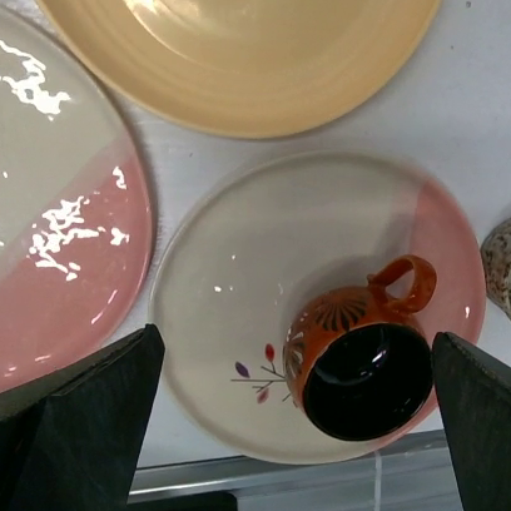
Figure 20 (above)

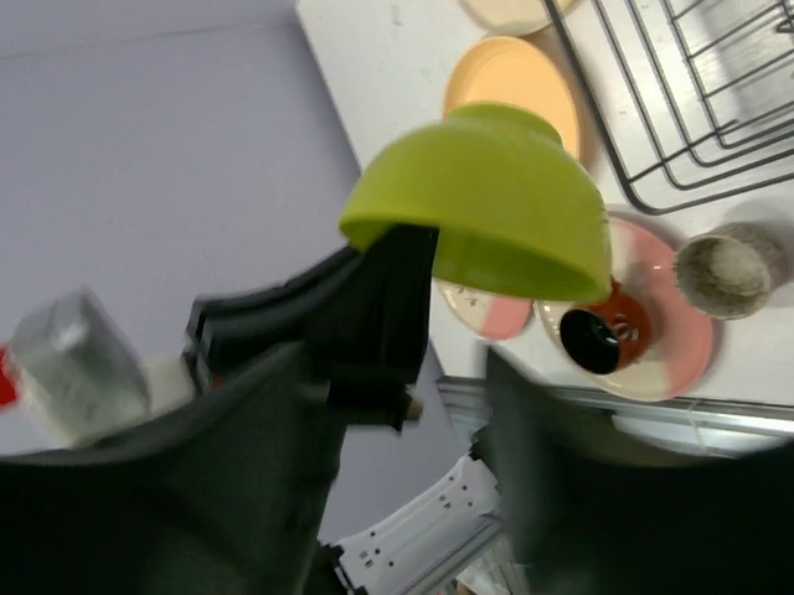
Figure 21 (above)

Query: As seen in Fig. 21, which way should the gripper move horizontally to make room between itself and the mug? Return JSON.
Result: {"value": "left"}
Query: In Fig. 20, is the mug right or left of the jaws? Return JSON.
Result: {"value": "right"}
